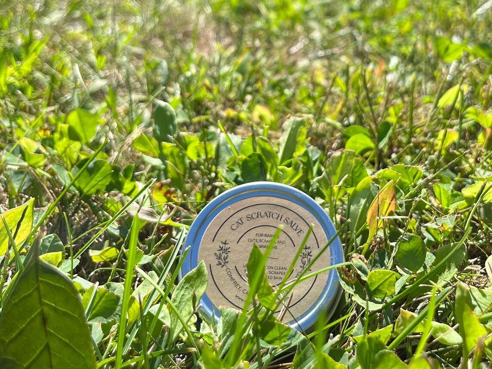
Measured across, the blue rim of tin comes to 6 cm.
Edge to edge, the tin lid spans 6 cm.
